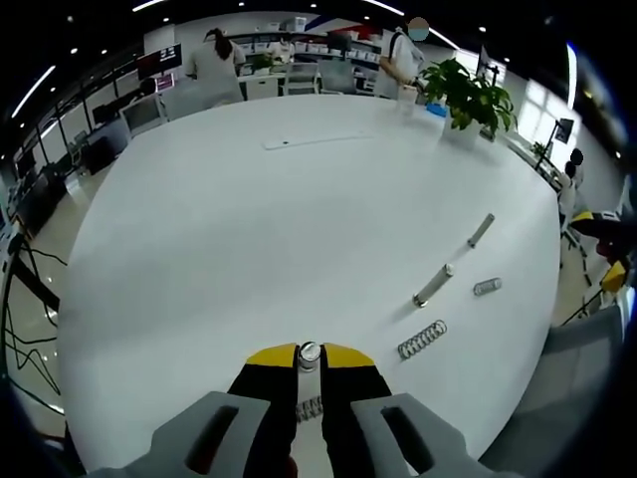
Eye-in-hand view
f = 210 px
estimated 3D distance, the desk at (250, 220) to point (185, 386) (centimeters) = 20.2
camera range to point (428, 288) (centimeters) = 17.1
depth of the desk at (250, 220) (centimeters) = 25.4
